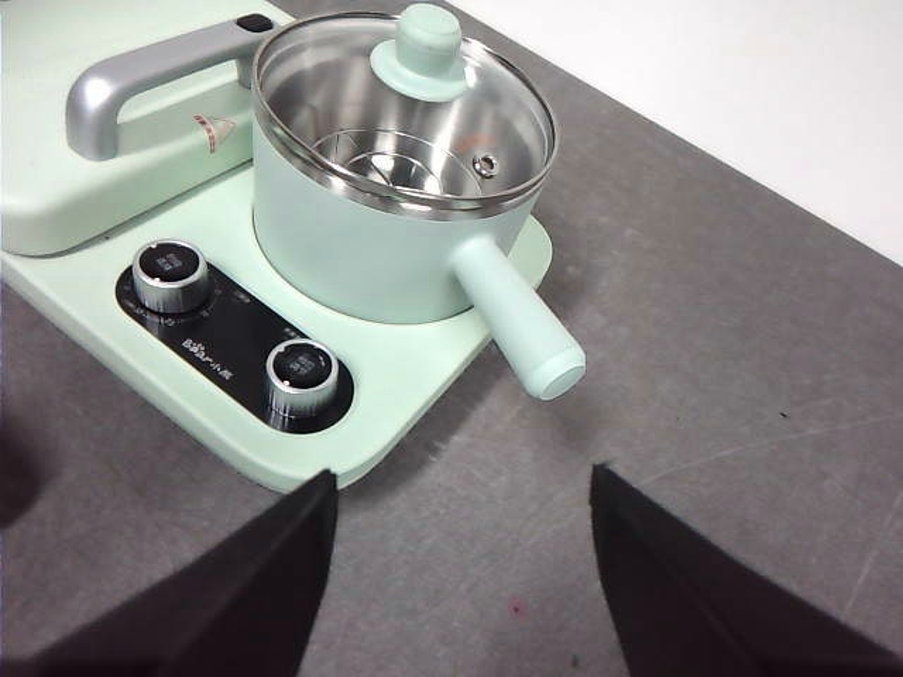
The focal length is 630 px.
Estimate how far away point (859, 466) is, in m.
0.45
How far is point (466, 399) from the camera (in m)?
0.40
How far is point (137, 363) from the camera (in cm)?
29.5
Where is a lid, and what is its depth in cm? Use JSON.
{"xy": [400, 109], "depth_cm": 35.5}
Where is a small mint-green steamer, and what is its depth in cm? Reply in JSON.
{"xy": [405, 144], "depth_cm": 37.1}
